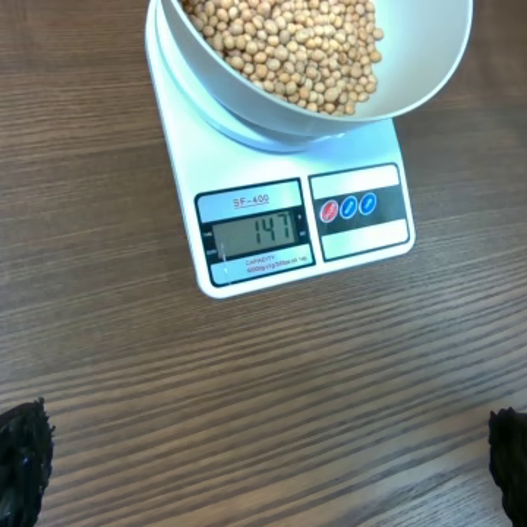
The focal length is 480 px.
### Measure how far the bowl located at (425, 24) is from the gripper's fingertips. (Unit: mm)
263 millimeters

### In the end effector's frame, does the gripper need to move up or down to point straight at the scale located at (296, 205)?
down

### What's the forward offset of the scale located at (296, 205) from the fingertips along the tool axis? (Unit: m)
0.209 meters

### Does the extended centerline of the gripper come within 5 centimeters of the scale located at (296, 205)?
yep

